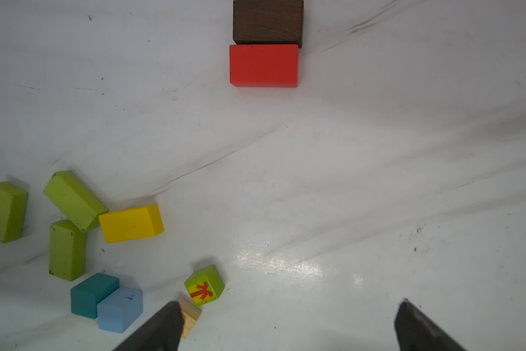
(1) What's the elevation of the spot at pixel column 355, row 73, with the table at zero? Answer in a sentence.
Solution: It's 0.0 cm up.
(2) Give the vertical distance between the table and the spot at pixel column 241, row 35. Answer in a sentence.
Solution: It's 1.5 cm up.
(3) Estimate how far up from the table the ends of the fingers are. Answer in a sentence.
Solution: The tips are 13.5 cm up.
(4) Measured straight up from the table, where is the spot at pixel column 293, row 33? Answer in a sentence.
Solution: Its height is 1.5 cm.
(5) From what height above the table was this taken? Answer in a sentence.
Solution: It's 21.8 cm up.
